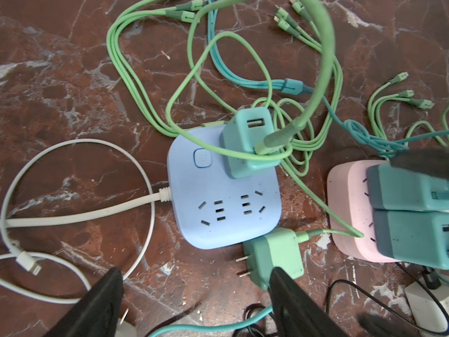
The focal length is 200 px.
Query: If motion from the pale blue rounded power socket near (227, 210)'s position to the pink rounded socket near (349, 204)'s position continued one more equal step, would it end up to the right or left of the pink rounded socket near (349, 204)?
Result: right
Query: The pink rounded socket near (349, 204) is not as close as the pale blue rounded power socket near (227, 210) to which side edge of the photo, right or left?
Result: left
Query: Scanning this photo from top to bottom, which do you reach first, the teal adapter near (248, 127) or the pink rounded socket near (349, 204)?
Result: the teal adapter
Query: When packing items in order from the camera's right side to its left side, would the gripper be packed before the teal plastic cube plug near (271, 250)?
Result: no
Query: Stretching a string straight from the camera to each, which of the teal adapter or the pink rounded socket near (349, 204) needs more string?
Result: the pink rounded socket
